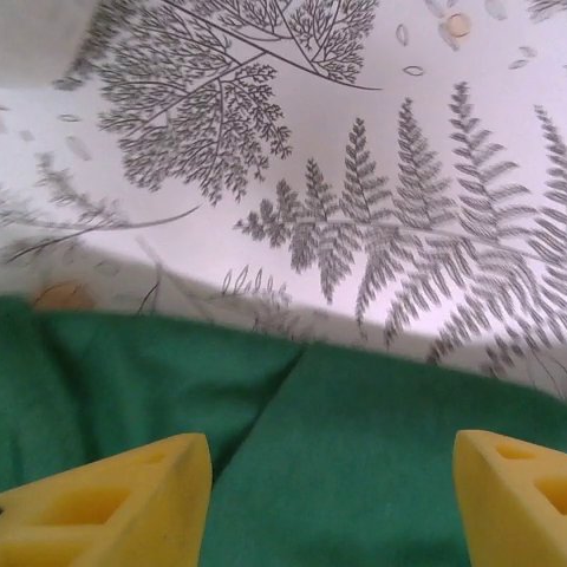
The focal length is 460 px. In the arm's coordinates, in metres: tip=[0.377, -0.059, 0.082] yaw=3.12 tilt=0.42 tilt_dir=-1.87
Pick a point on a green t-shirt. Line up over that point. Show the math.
Green t-shirt: pixel (331, 449)
Going straight down, the gripper lands at: (310, 387)
Offset right in the picture ~ 0.005 m
Offset up in the picture ~ -0.019 m
Picture right, in the arm's axes = (cos(yaw), sin(yaw)) = (cos(3.12), sin(3.12)) = (-1.000, 0.022)
Picture up, in the arm's axes = (-sin(yaw), cos(yaw)) = (-0.022, -1.000)
Move = offset right * picture right + offset up * picture up = 0.005 * (-1.000, 0.022) + (-0.019) * (-0.022, -1.000) = (-0.005, 0.019) m
Target = tip + move = (0.377, -0.059) + (-0.005, 0.019) = (0.372, -0.040) m
Length of the move = sqrt((-0.005)**2 + 0.019**2) = 0.01965 m
Lined up before the move (within 0.02 m)? 0.01965 < 0.02, so yes
